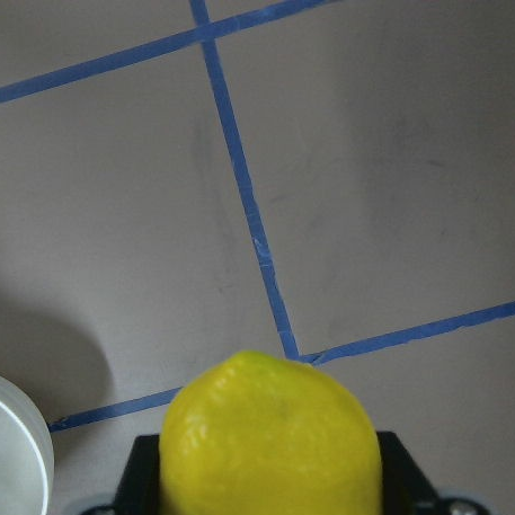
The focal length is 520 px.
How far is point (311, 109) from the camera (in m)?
0.356
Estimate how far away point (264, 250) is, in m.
0.373
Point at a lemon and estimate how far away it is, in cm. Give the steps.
Position in the image: (272, 456)
Opposite edges: (160, 446), (378, 446)
Size in pixels = 378 − 160 = 218 px
Actual size ≈ 5.5 cm
Depth = focal length × actual size / size in pixels = 520 × 5.5 / 218 = 13.1 cm
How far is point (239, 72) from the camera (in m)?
0.353
